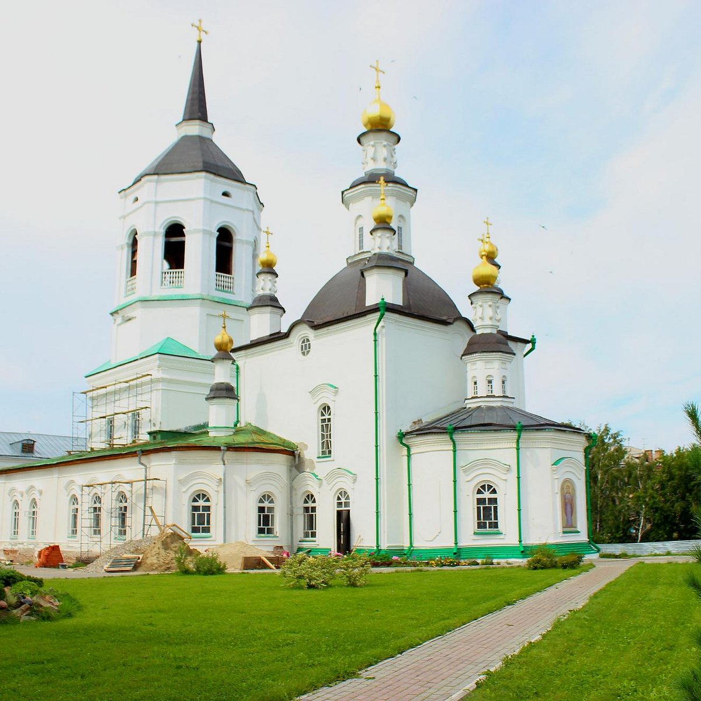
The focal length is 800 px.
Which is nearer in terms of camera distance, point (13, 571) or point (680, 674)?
point (680, 674)

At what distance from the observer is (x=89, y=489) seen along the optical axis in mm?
27859

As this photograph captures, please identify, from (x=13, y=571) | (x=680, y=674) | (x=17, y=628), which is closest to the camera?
(x=680, y=674)

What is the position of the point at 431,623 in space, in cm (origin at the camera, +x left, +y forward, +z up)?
(-98, 960, -326)

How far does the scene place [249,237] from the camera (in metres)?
34.0

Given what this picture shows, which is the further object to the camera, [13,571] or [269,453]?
[269,453]

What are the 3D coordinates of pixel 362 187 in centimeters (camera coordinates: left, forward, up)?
(-42, 2845, 579)

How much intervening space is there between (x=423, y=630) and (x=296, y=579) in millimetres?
5793

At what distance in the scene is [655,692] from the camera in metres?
6.20

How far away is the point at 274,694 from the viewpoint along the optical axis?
615 centimetres

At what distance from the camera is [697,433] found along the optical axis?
4.23 meters

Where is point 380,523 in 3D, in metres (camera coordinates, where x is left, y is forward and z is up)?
(-0.83, 22.23, -4.78)

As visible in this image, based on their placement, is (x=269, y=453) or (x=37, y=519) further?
(x=37, y=519)

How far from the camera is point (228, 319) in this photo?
106ft

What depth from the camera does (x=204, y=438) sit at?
25391mm

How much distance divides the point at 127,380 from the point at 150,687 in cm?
2624

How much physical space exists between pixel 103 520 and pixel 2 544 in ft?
28.3

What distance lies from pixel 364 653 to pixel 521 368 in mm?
21189

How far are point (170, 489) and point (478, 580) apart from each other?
11621mm

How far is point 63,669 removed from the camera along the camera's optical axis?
23.5ft

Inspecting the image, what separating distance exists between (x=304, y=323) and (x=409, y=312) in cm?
378

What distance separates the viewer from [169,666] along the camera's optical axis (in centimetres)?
727

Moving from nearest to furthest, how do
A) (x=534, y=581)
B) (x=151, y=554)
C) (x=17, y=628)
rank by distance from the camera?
(x=17, y=628) < (x=534, y=581) < (x=151, y=554)
